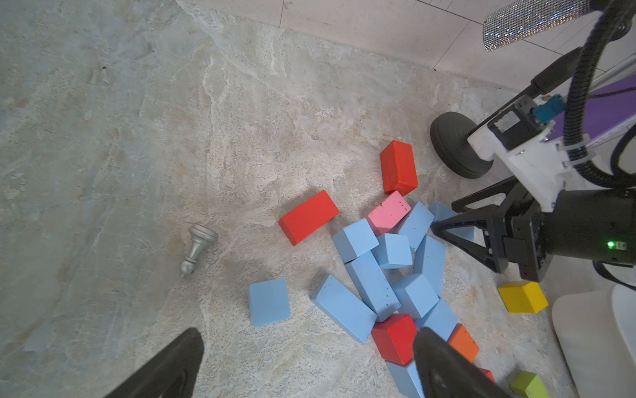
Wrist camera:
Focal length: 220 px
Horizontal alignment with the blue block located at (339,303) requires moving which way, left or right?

right

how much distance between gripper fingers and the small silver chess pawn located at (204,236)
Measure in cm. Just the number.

12.5

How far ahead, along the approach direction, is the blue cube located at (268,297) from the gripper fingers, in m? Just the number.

0.062

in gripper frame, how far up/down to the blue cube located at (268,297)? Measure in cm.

down 4.7

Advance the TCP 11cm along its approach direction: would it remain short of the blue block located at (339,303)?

no

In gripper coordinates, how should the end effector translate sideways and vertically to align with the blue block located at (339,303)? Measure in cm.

right 2.7, down 7.6

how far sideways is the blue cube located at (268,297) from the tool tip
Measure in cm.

left 3.1

